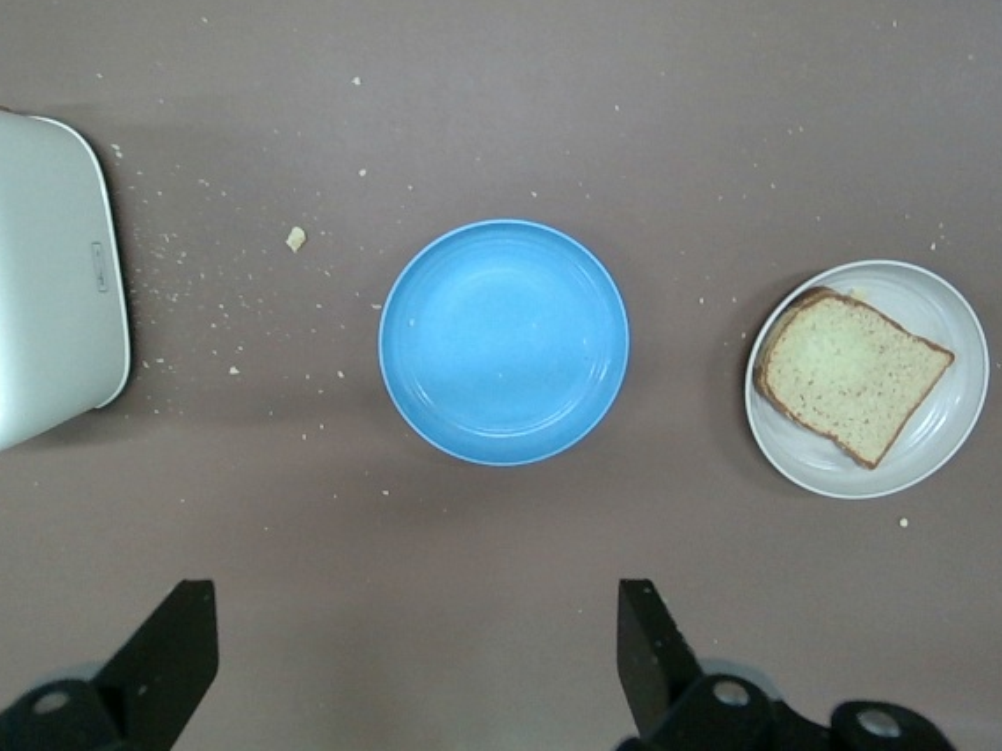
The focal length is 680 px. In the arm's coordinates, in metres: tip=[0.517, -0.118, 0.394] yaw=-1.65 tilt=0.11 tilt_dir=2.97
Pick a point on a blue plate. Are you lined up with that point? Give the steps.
Blue plate: at (505, 324)
Going straight down, the gripper lands at: (454, 316)
Error right in the image ~ 0.041 m
Error up in the image ~ -0.008 m
Image right, in the arm's axes = (cos(yaw), sin(yaw)) = (cos(-1.65), sin(-1.65)) = (-0.079, -0.997)
Image up, in the arm's axes = (-sin(yaw), cos(yaw)) = (0.997, -0.079)
Move = error right * image right + error up * image up = 0.041 * (-0.079, -0.997) + (-0.008) * (0.997, -0.079) = (-0.011, -0.040) m
Goal = tip + move = (0.517, -0.118) + (-0.011, -0.040) = (0.506, -0.158) m
Length of the move = sqrt((-0.011)**2 + (-0.040)**2) = 0.041 m
Lined up (within 0.02 m)? 0.041 >= 0.02, so no
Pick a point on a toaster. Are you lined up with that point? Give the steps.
Toaster: at (13, 319)
Going straight down, the gripper lands at: (454, 316)
Error right in the image ~ -0.264 m
Error up in the image ~ 0.029 m
Image right, in the arm's axes = (cos(yaw), sin(yaw)) = (cos(-1.65), sin(-1.65)) = (-0.079, -0.997)
Image up, in the arm's axes = (-sin(yaw), cos(yaw)) = (0.997, -0.079)
Move = error right * image right + error up * image up = -0.264 * (-0.079, -0.997) + 0.029 * (0.997, -0.079) = (0.050, 0.261) m
Goal = tip + move = (0.517, -0.118) + (0.050, 0.261) = (0.567, 0.143) m
Length of the move = sqrt(0.050**2 + 0.261**2) = 0.266 m
Lined up (within 0.02 m)? 0.266 >= 0.02, so no
